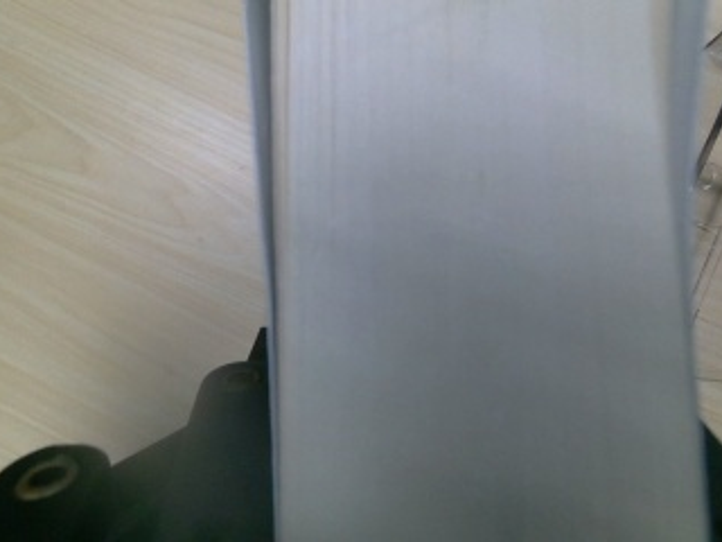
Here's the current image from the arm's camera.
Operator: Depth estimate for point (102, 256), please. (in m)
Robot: 0.324 m
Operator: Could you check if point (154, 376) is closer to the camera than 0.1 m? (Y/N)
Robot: N
